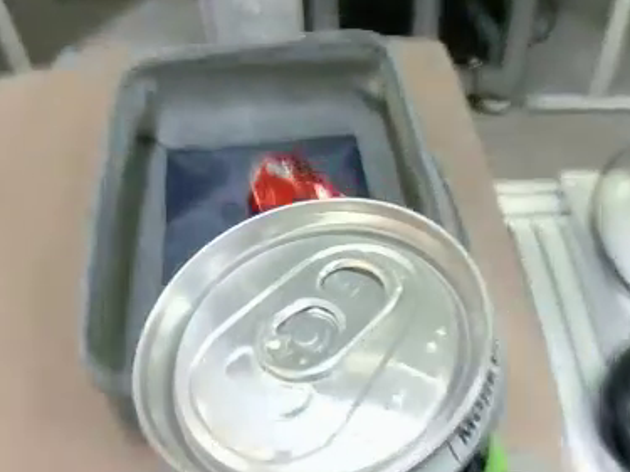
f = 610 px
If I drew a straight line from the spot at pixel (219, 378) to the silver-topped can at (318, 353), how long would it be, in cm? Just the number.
1.6
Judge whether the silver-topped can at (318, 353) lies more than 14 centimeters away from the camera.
No
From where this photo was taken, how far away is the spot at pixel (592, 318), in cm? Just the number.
56.9
